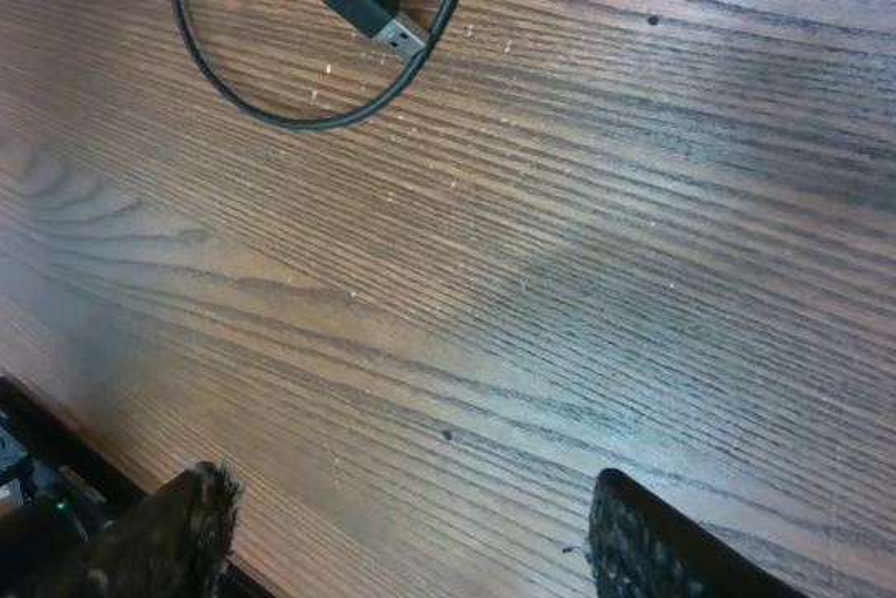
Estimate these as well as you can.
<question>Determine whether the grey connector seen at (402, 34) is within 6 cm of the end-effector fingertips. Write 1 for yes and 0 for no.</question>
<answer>0</answer>
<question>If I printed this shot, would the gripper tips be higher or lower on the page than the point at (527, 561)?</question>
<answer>higher</answer>
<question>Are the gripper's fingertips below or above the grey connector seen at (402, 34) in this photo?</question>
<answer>below</answer>
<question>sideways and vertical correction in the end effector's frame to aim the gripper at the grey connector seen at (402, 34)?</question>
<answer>0.5 cm left and 7.6 cm up</answer>
